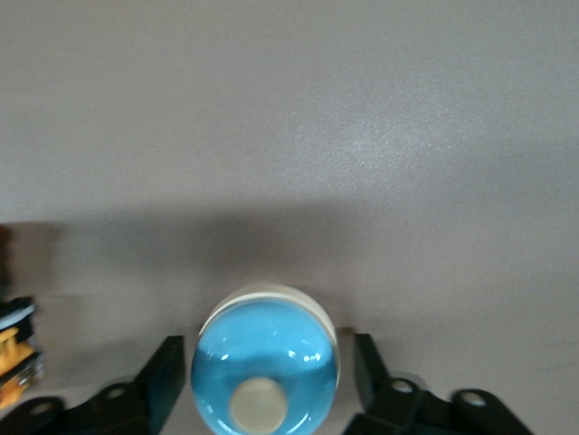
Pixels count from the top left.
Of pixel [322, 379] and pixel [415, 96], pixel [415, 96] is lower.
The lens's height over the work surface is fifteen centimetres.
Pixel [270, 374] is three centimetres above the work surface.
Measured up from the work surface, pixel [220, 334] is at three centimetres.
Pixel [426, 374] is zero centimetres above the work surface.
